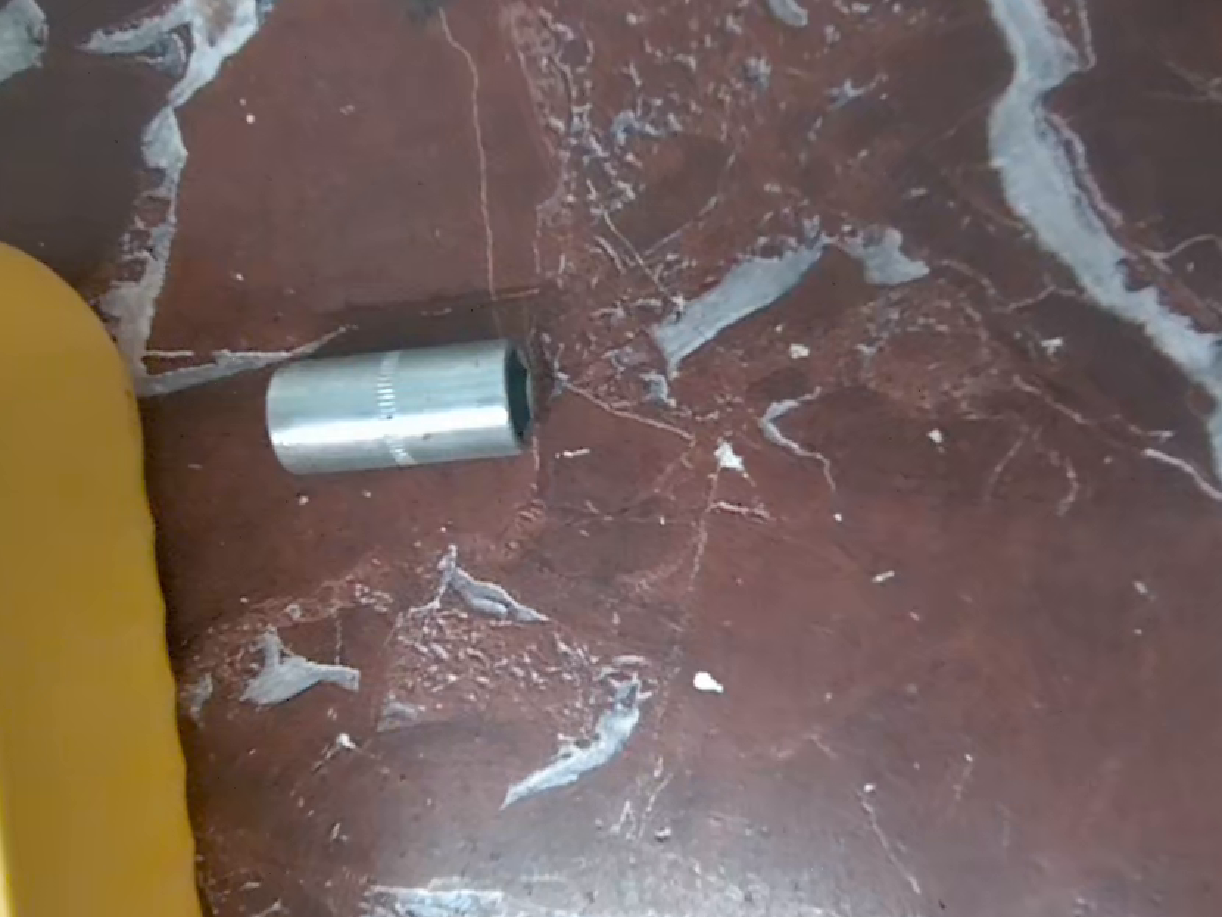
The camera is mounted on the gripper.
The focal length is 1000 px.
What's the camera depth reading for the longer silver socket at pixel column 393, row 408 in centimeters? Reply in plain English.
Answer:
From the lens, the longer silver socket at pixel column 393, row 408 is about 17.8 cm away.
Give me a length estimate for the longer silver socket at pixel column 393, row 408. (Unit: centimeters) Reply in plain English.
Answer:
Tip to tip, the longer silver socket at pixel column 393, row 408 measures about 4.9 cm.
